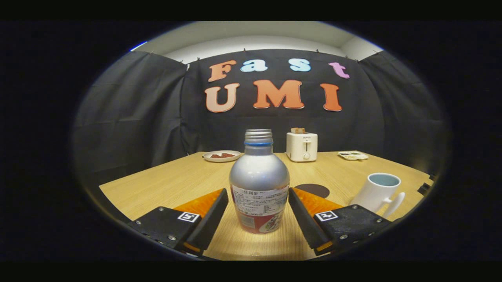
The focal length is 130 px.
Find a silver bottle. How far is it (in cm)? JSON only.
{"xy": [259, 176], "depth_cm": 12.3}
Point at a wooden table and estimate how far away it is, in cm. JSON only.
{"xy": [157, 184], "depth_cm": 32.1}
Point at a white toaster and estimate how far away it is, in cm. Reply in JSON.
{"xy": [301, 146], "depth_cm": 53.7}
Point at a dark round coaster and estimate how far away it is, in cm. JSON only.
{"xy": [313, 189], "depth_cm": 28.9}
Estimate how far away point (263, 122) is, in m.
0.878
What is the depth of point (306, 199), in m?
0.116
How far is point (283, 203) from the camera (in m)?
0.140
